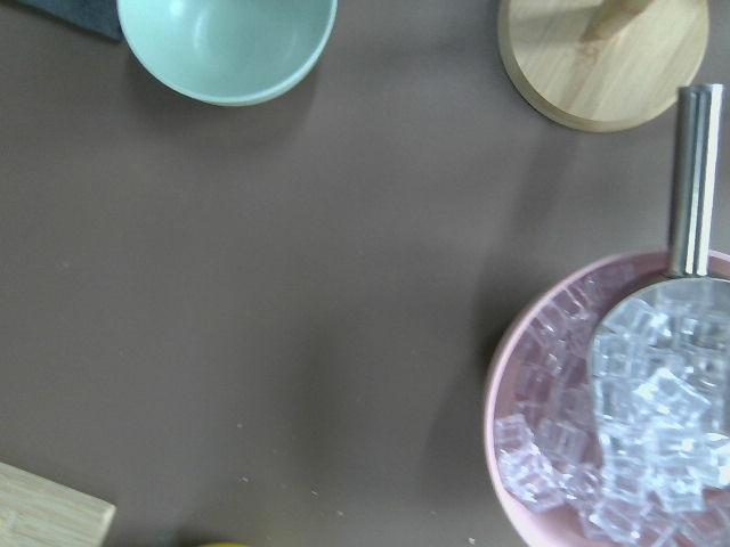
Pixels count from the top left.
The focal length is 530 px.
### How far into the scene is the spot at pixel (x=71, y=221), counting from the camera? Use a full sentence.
In this image, the depth of the spot at pixel (x=71, y=221) is roughly 37.9 centimetres.

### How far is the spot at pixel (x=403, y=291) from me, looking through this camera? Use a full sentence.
The camera sees the spot at pixel (x=403, y=291) at a depth of 38.3 centimetres.

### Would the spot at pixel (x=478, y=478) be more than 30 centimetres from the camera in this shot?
yes

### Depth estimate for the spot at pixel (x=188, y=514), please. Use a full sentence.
The depth of the spot at pixel (x=188, y=514) is 38.0 centimetres.

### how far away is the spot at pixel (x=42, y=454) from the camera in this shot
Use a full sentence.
The picture puts the spot at pixel (x=42, y=454) at a depth of 37.9 centimetres.

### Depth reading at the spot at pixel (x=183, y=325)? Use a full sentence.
Measured from the camera, the spot at pixel (x=183, y=325) is 38.0 centimetres away.

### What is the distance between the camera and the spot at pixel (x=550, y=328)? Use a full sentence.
The picture puts the spot at pixel (x=550, y=328) at a depth of 32.7 centimetres.

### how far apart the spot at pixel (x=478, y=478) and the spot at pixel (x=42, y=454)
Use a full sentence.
The real-world distance between the spot at pixel (x=478, y=478) and the spot at pixel (x=42, y=454) is approximately 31.5 centimetres.

